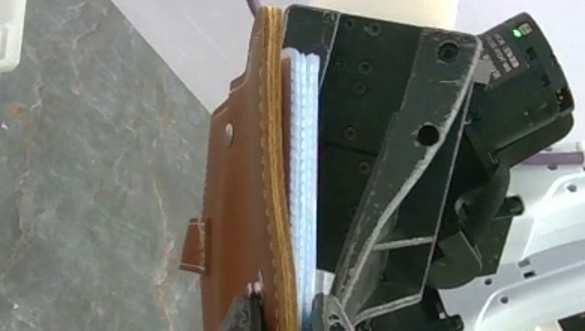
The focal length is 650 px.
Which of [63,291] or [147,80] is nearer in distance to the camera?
[63,291]

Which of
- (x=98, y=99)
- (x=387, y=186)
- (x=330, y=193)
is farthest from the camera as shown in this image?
(x=98, y=99)

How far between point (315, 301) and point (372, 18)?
0.144 m

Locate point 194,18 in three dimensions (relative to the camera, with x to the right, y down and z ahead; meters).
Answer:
(-0.106, -0.156, 0.715)

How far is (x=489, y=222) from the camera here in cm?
36.7

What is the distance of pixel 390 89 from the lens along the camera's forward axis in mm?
243

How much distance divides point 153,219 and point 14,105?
131 millimetres

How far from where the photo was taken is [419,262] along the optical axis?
0.247 metres

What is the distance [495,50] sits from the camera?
0.316 meters

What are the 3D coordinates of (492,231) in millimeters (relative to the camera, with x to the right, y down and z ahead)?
(116, 39, 373)

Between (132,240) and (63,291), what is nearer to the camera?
(63,291)

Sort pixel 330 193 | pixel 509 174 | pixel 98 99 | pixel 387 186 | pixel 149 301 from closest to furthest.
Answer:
pixel 387 186 → pixel 330 193 → pixel 509 174 → pixel 149 301 → pixel 98 99

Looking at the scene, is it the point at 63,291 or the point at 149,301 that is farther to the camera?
the point at 149,301

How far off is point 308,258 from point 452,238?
0.249 meters

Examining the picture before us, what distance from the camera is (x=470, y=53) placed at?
9.22 inches

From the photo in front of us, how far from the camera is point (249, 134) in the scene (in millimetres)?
129

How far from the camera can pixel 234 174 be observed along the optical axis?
14.0 cm

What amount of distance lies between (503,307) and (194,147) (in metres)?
0.329

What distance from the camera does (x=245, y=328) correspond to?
0.114 metres

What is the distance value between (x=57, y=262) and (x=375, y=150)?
24.1 cm

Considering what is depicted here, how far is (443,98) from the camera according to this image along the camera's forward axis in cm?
23.0

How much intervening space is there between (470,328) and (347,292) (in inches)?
12.05

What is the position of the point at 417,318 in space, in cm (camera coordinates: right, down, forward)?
(9.2, 11.3, 46.7)
